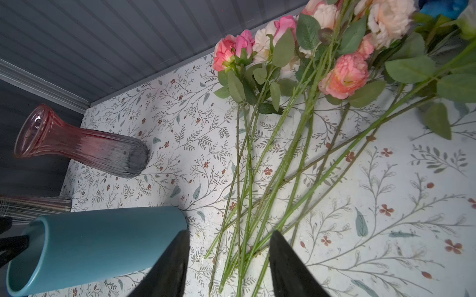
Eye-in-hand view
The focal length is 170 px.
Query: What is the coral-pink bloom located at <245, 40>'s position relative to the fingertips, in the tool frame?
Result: right 2.9 cm, up 11.6 cm, forward 35.5 cm
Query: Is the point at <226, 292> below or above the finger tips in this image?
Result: below
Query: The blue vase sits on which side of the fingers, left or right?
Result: left
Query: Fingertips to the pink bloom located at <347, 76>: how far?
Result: 27.3 cm
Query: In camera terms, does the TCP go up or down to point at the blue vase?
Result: down
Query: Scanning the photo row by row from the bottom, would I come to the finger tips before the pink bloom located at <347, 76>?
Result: yes
